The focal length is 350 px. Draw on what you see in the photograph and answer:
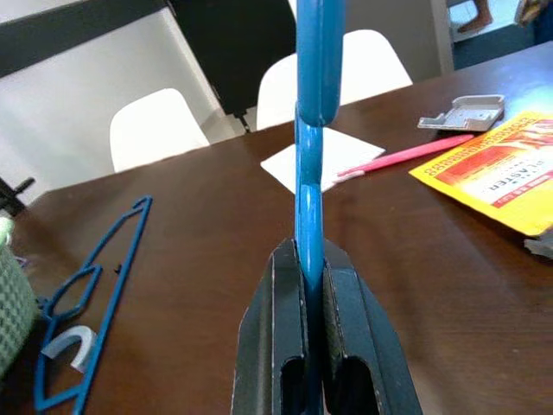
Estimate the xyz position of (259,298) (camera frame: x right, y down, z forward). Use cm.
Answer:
(-0.4, 2.2, 8.0)

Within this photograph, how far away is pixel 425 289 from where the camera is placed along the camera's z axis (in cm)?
22.4

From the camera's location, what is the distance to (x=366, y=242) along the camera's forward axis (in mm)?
278

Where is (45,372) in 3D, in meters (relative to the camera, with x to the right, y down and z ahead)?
(-0.209, 0.157, 0.318)

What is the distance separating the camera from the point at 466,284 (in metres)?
0.21

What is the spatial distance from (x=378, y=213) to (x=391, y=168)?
2.66 inches

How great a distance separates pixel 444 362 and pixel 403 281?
0.06 m

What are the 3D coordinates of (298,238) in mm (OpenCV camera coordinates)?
(6, 9, 88)

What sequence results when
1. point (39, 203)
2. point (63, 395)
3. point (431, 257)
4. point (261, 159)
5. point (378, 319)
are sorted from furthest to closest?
1. point (39, 203)
2. point (261, 159)
3. point (63, 395)
4. point (431, 257)
5. point (378, 319)

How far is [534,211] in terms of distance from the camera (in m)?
0.21

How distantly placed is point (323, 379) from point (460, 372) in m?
0.14

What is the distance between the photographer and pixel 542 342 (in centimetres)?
17.3

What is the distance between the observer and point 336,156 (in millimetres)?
411

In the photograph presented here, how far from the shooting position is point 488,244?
0.755 feet

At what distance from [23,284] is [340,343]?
0.37 metres

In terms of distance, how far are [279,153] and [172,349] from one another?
297 mm

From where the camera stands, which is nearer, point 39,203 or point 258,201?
point 258,201

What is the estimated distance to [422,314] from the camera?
8.33 inches

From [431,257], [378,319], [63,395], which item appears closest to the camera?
[378,319]

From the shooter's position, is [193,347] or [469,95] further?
[469,95]

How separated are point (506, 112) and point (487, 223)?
0.16 metres

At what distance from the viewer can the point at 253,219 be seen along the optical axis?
382 millimetres

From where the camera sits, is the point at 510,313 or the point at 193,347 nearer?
the point at 510,313
